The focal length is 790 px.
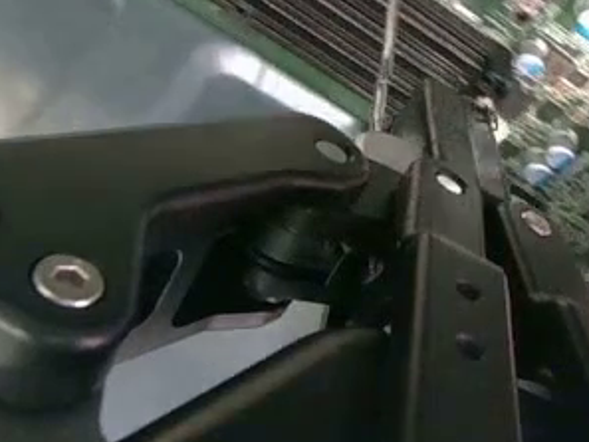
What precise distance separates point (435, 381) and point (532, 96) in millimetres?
161

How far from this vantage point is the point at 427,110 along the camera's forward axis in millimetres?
142

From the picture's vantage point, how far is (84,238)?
3.11 inches

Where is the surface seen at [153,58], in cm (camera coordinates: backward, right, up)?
(-21.4, -3.7, 4.4)

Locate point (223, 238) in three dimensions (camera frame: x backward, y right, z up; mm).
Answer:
(-109, -9, -2)

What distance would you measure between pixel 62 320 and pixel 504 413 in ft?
0.136

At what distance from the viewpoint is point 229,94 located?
0.223 metres

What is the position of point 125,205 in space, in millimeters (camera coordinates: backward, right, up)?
(-85, -17, 2)

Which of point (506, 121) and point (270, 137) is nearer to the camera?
point (270, 137)

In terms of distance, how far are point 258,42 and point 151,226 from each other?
5.93 inches

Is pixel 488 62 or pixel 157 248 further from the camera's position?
pixel 488 62

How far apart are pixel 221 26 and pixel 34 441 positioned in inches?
6.80

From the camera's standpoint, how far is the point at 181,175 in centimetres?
9.3

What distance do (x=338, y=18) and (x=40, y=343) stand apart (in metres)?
0.163

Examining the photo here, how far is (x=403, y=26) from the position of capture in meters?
0.210

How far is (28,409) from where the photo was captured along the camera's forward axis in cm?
7.4

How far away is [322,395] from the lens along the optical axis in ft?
0.257

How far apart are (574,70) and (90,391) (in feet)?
0.566

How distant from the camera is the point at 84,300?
0.073 metres

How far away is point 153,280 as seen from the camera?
0.097 meters

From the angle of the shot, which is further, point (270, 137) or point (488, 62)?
point (488, 62)
